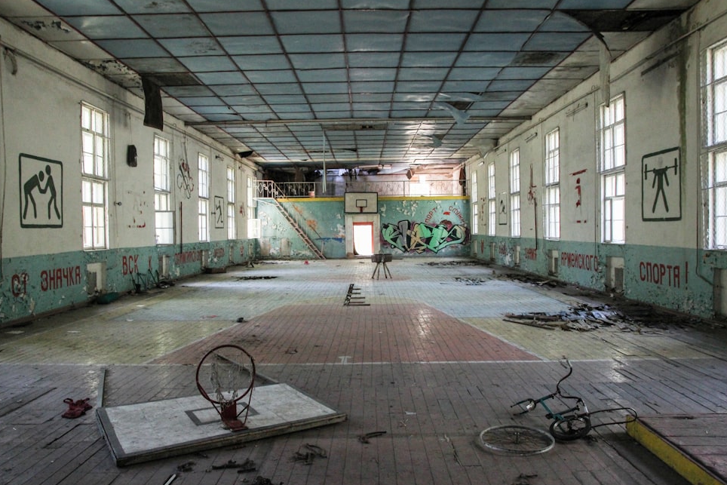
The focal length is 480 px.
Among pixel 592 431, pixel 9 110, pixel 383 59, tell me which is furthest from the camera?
pixel 383 59

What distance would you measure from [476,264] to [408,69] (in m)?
12.3

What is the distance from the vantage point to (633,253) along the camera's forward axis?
32.6ft

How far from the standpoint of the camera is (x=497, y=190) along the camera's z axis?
20.7 metres

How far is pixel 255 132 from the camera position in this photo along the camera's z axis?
58.3ft

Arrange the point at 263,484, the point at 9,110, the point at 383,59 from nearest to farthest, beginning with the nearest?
the point at 263,484 → the point at 9,110 → the point at 383,59

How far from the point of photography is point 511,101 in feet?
45.6

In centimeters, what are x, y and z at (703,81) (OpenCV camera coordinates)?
(544, -257, 761)

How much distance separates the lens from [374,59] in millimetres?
10298

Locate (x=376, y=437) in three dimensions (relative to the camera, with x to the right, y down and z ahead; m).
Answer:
(0.10, 1.48, 3.65)

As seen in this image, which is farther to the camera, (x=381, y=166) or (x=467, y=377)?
(x=381, y=166)

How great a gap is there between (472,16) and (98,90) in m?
8.38

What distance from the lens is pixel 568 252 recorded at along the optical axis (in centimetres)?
1330

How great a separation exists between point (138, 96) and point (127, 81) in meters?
1.19

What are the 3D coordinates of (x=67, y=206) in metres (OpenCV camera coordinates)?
(-6.05, -0.74, 9.78)

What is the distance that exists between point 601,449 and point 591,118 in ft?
33.2

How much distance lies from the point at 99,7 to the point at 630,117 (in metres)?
10.1

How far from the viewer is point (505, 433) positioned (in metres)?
3.66

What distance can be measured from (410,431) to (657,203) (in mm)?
7671

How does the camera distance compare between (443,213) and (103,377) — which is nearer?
(103,377)

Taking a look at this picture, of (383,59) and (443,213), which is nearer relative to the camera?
(383,59)

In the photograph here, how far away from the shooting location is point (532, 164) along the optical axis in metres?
16.1

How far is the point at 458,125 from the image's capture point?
17.0 m
